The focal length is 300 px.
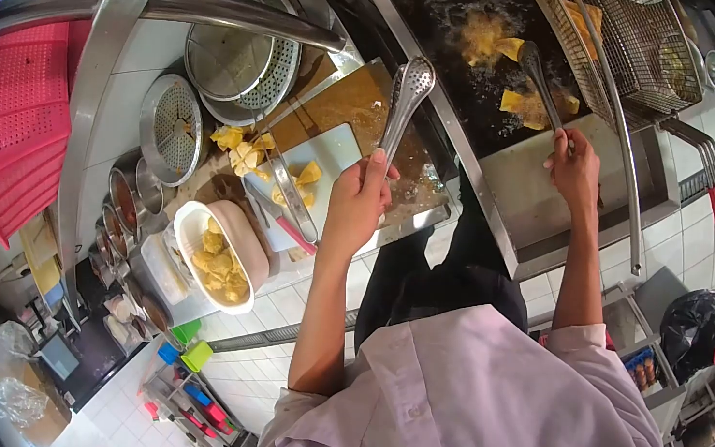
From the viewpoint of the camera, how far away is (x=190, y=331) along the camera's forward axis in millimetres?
2434

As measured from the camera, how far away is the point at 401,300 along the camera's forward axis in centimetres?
50.7

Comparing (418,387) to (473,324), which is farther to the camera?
(473,324)

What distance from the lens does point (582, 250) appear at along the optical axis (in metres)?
0.33

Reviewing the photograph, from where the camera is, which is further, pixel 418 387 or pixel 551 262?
pixel 551 262

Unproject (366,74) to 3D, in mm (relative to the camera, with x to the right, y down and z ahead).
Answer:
(8, -251, 458)

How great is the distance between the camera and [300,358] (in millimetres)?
366

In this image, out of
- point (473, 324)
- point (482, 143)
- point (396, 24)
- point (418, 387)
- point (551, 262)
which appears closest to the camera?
point (418, 387)

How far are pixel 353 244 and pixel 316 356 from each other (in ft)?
0.53

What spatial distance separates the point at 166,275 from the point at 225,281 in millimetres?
322

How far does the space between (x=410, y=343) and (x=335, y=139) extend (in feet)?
1.19

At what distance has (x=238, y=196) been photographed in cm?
65.2

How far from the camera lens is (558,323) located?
35.5 centimetres

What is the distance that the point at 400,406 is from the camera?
0.23 m

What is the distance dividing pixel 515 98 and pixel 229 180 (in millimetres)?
649

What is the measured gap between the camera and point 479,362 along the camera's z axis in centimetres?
26.4

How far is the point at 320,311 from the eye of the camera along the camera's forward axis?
348 millimetres

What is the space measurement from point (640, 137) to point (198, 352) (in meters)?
3.59

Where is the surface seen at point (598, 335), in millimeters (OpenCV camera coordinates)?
(333, 163, 294)

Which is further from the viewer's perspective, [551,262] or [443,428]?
[551,262]

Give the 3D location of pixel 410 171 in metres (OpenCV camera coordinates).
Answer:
(0.089, -0.090, 0.495)

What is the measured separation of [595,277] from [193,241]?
2.828 ft

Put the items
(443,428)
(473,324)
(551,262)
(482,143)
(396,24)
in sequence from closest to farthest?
1. (443,428)
2. (473,324)
3. (396,24)
4. (551,262)
5. (482,143)
